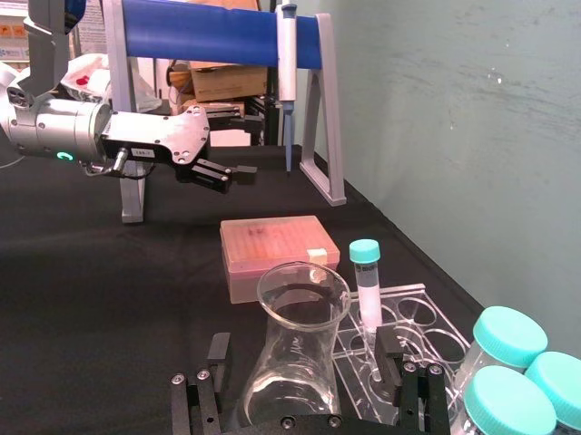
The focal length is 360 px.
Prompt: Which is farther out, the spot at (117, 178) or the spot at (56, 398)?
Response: The spot at (117, 178) lies farther out.

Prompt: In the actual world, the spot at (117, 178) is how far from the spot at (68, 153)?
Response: 10.9 inches or so.

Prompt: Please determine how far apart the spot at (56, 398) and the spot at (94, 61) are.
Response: 49.7 inches or so.

